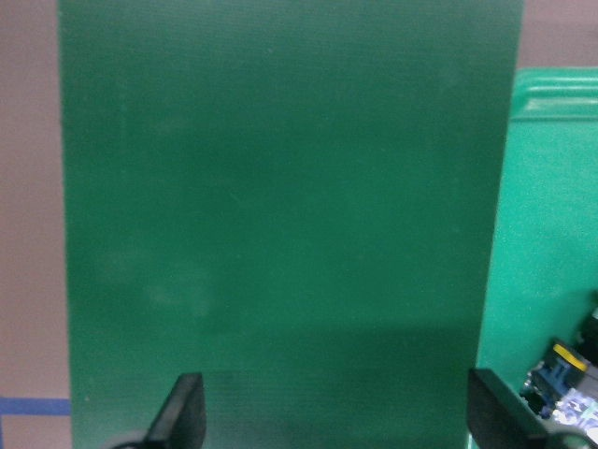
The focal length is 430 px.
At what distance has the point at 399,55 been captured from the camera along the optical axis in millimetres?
138

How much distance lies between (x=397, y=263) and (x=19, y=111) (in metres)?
0.187

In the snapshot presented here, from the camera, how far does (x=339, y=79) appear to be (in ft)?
0.455

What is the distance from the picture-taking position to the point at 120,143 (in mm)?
139

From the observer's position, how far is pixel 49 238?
0.706 ft

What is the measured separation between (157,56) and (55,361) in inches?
6.91

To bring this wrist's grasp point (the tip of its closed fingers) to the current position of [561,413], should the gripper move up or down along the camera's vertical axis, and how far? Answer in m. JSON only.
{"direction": "down", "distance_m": 0.047}

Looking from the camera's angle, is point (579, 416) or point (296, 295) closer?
point (296, 295)

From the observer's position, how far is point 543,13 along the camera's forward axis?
0.681 feet

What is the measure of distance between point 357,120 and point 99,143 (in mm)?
83

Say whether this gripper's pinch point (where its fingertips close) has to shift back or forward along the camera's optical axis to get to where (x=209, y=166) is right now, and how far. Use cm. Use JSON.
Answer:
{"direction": "back", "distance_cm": 1.9}

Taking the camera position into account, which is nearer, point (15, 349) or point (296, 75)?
point (296, 75)

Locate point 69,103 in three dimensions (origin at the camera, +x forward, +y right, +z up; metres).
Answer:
(0.136, -0.072, 0.038)

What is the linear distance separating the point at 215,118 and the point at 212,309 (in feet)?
0.211

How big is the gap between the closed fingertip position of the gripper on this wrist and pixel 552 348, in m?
0.148

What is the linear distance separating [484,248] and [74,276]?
140 mm

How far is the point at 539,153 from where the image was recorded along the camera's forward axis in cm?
21.7

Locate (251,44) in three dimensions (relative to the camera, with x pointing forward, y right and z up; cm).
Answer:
(13.6, -1.5, 5.6)

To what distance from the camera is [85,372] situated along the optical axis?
15.2 centimetres

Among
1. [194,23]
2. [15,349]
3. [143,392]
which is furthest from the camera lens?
[15,349]

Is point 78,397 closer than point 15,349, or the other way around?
point 78,397

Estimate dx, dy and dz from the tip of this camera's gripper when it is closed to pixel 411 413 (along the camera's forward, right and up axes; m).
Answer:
(0.002, 0.029, -0.013)

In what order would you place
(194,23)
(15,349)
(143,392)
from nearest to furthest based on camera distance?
(194,23), (143,392), (15,349)

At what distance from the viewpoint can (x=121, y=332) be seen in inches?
5.90

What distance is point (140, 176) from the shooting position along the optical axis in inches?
5.55

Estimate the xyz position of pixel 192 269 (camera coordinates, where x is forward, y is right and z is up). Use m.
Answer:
(0.147, -0.037, -0.015)
